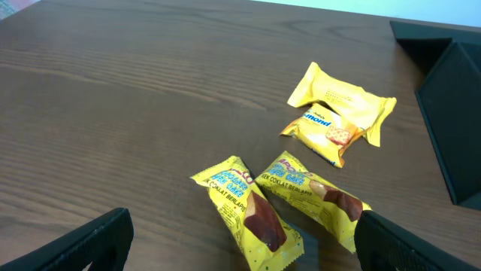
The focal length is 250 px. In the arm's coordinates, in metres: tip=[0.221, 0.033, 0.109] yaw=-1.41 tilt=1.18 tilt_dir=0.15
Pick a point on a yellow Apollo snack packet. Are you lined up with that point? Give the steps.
Yellow Apollo snack packet: pixel (363, 108)
Going straight down, the gripper lands: below the picture
Gap right in the picture ≈ 0.142 m
Gap up in the picture ≈ 0.171 m
Picture right, in the arm's axes = (cos(yaw), sin(yaw)) = (cos(-1.41), sin(-1.41)) = (0.160, -0.987)
Picture up, in the arm's axes = (-sin(yaw), cos(yaw)) = (0.987, 0.160)
Move = gap right * picture right + gap up * picture up = 0.142 * (0.160, -0.987) + 0.171 * (0.987, 0.160) = (0.191, -0.113) m
New position = tip + move = (0.221, 0.033) + (0.191, -0.113) = (0.412, -0.080) m
Length of the move = sqrt(0.191^2 + (-0.113)^2) = 0.222 m
Lined up (within 0.02 m)? 0.222 >= 0.02, so no
